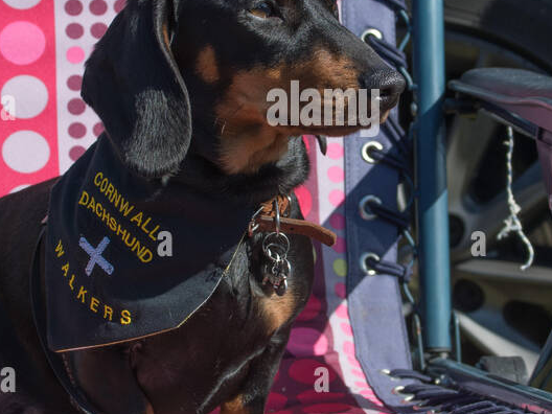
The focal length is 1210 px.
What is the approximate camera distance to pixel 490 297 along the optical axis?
2535mm

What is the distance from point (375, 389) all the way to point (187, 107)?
0.68 metres

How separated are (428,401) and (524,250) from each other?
2.32 ft

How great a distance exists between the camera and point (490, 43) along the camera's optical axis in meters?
2.42

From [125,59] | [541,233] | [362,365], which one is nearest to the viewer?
[125,59]

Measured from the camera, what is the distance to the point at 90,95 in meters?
1.67

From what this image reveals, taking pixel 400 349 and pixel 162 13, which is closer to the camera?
pixel 162 13

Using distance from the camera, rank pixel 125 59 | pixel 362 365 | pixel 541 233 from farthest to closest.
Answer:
pixel 541 233 → pixel 362 365 → pixel 125 59

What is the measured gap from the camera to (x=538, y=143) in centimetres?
168

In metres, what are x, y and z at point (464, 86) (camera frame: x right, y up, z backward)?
(0.32, 0.20, -2.02)

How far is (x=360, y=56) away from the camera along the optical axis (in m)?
1.69

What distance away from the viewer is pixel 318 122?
1621 mm

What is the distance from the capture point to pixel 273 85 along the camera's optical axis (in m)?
1.67

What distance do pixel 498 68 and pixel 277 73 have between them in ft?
1.93

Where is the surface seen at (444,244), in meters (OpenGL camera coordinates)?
(0.30, -0.07, -2.15)

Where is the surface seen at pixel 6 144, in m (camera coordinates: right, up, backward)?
(-0.50, 0.12, -2.26)

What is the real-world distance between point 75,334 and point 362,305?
68 centimetres

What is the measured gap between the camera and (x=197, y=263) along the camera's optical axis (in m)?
1.66

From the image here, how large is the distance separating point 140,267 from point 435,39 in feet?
2.56

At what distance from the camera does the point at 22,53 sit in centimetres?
229

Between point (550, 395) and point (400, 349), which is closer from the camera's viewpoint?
point (550, 395)

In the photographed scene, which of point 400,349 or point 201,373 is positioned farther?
point 400,349

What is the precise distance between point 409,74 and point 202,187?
66 cm
